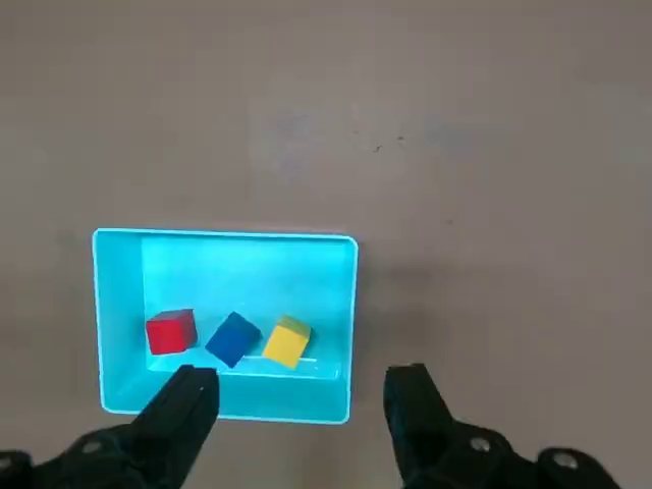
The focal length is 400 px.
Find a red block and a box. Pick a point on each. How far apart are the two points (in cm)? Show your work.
Red block: pixel (170, 333), depth ≈ 53.5 cm
Box: pixel (223, 262), depth ≈ 57.1 cm
Gap across the image ≈ 11.5 cm
Depth gap = 57.1 − 53.5 = 3.6 cm
Straight-line distance = √(gap across the image² + depth gap²) = √(11.5² + 3.6²) = 12.1 cm
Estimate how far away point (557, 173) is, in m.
0.543
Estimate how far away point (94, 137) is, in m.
0.552
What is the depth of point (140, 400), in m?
0.540
